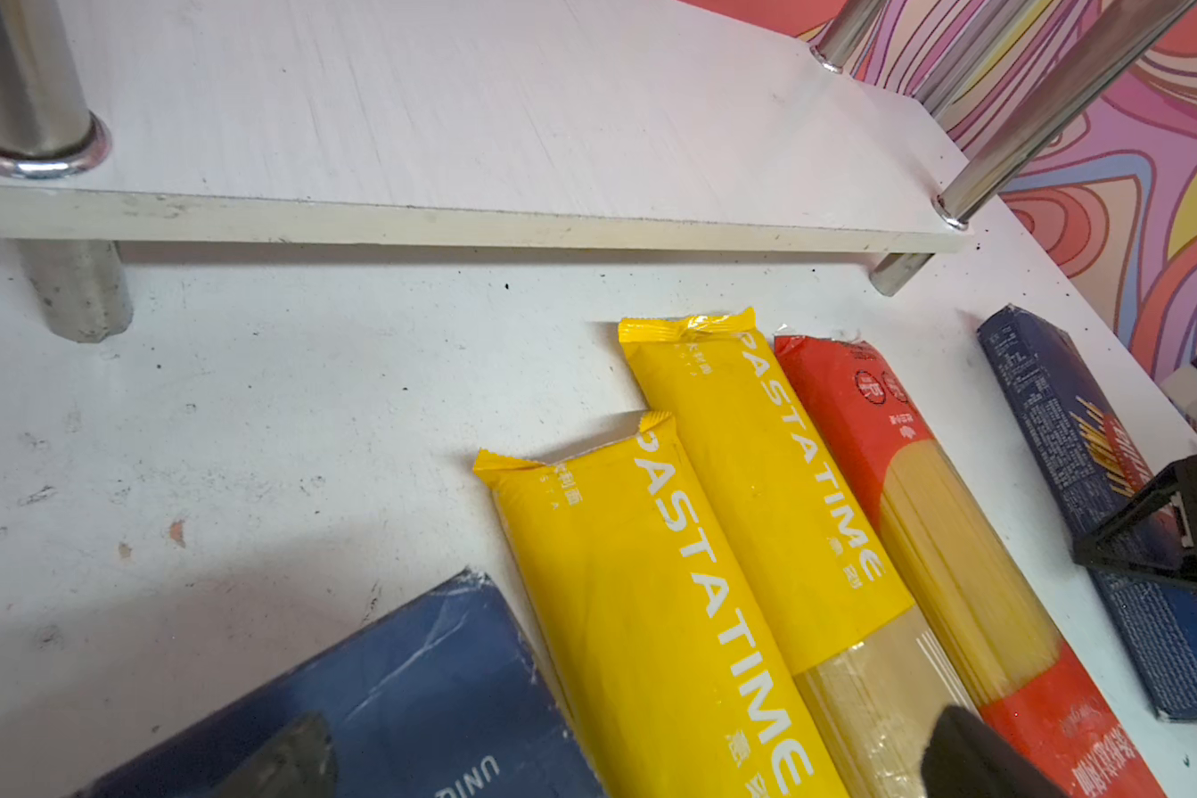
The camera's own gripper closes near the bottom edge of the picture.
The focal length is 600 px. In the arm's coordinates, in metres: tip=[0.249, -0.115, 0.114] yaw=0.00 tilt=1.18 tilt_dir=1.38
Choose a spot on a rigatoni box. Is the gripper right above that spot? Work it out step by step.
Rigatoni box: pixel (414, 764)
Going straight down, the gripper lands at: (547, 789)
Gap right in the picture ≈ -0.027 m
Gap up in the picture ≈ 0.002 m
Picture right, in the arm's axes = (cos(yaw), sin(yaw)) = (cos(0.00), sin(0.00)) = (1.000, 0.000)
Picture up, in the arm's axes = (-sin(yaw), cos(yaw)) = (0.000, 1.000)
Move = gap right × picture right + gap up × picture up = -0.027 × (1.000, 0.000) + 0.002 × (0.000, 1.000) = (-0.027, 0.002) m
Target = tip + move = (0.249, -0.115) + (-0.027, 0.002) = (0.222, -0.113) m
Length of the move = √((-0.027)² + 0.002²) = 0.027 m
Lined up (within 0.02 m)? 0.027 ≥ 0.02, so no
